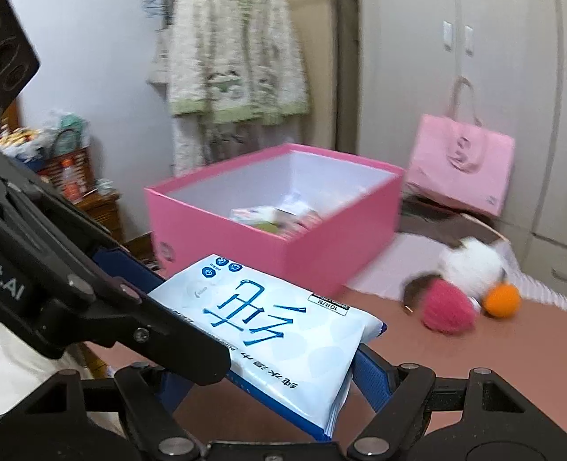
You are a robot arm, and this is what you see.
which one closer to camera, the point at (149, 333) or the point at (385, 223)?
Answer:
The point at (149, 333) is nearer the lens.
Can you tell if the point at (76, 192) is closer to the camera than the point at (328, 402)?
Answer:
No.
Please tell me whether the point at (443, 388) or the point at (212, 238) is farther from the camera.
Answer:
The point at (212, 238) is the more distant one.
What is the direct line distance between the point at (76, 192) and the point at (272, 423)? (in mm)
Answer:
Looks like 1198mm.
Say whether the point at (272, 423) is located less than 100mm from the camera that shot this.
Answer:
No.
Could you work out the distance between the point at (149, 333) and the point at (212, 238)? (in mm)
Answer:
Just about 206mm.
